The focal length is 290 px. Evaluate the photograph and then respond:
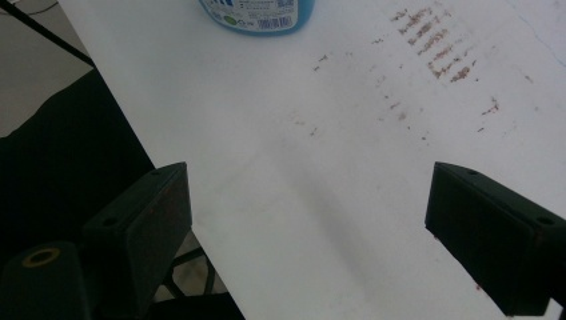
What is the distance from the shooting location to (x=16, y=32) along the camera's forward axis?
39.70 inches

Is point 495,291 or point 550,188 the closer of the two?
point 495,291

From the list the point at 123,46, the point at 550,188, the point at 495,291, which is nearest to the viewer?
the point at 495,291

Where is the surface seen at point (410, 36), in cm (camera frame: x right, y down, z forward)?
(9.9, -9.5, 22.3)

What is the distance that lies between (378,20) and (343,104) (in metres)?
0.073

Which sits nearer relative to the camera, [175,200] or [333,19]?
[175,200]

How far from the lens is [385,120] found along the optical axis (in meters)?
0.218

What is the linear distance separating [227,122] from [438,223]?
0.579 ft

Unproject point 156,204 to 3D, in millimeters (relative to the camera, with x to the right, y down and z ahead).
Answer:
(-32, 11, 73)

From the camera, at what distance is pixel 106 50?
0.253m

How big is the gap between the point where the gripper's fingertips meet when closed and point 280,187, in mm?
111

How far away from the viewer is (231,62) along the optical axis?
23.8 cm

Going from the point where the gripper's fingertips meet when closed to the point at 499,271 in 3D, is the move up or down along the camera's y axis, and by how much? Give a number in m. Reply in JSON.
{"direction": "down", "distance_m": 0.020}

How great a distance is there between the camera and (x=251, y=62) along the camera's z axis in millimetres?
236

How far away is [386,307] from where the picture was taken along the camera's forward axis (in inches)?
8.03

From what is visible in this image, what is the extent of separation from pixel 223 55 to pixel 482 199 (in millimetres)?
217

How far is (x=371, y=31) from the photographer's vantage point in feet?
0.744

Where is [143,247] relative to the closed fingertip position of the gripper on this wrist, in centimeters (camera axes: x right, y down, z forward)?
(-4.1, 1.4, -4.6)

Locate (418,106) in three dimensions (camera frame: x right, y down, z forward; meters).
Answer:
(0.102, -0.040, 0.216)

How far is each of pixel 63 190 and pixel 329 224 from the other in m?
0.289

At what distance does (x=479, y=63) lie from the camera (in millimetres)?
215

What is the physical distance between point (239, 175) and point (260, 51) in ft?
0.335

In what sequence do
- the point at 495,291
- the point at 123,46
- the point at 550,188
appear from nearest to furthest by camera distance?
the point at 495,291, the point at 550,188, the point at 123,46

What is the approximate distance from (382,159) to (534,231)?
0.518ft

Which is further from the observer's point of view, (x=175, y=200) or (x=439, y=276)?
(x=439, y=276)

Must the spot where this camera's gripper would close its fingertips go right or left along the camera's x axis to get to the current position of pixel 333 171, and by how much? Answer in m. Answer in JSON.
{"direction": "right", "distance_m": 0.029}

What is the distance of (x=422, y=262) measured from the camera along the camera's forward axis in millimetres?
205
